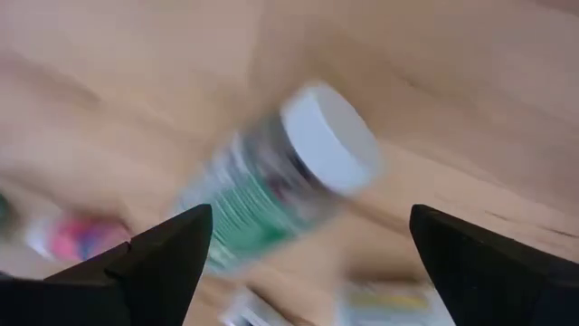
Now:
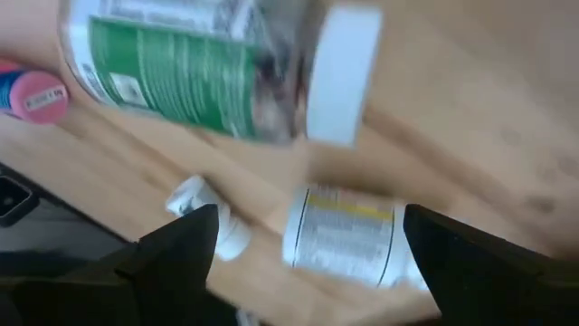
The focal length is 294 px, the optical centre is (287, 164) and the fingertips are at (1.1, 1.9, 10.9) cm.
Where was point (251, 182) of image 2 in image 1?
[292, 285]
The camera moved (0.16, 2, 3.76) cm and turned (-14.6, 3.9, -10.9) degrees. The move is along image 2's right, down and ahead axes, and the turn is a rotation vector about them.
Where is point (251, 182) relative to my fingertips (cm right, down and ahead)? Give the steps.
In image 1: (292, 285)
Lens distortion: small
Without the rotation = (292, 285) rotated by (14.6, -3.9, 10.9) degrees = (258, 202)
Parallax in y = 202 - 182 = 20 px
Pixels from centre = 202 - 164 = 38 px
Depth = (focal length × move down - pixels from centre × move ahead) / parallax = (294 × 2 - 38 × 3.76) / 20 = (588 - 142.88) / 20 = 445.12 / 20 = 22.3 cm
Right of the camera = (x - centre x) × depth / focal length = (251 - 287) × 22.3 / 294 = -2.7 cm
Down from the camera = (y - centre y) × depth / focal length = (182 - 164) × 22.3 / 294 = 1.4 cm
Offset = (right, down, depth) - fingertips = (-2.7, 1.4, 22.3) - (1.1, 1.9, 10.9) = (-3.8, -0.5, 11.4) cm
Between the fingers? no
